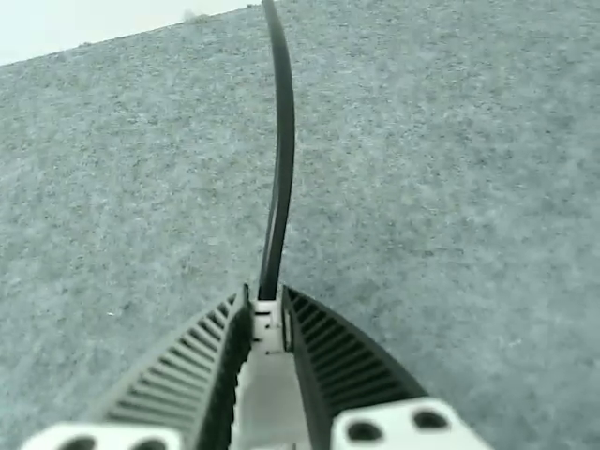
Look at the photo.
Query: How far back from the lens is pixel (590, 261)?
Result: Approx. 18.5 cm
Query: How distant is pixel (43, 368) from pixel (590, 261)?
Result: Approx. 24.0 cm
Query: Please verify whether the lens is less than 30 cm from pixel (552, 144). Reply YES or NO.
Result: YES
Query: Looking at this photo, what's the depth of pixel (530, 386)?
Result: Approx. 16.1 cm
Query: Now find how far pixel (530, 386) is from pixel (241, 49).
Result: Approx. 25.2 cm
Query: What's the difference between how far pixel (55, 226) is and how far pixel (43, 368) is from the camera?
Result: Approx. 3.4 cm
